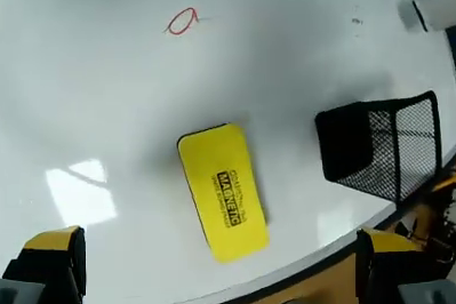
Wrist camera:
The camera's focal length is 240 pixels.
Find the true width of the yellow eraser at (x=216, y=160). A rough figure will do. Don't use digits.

forty-eight millimetres

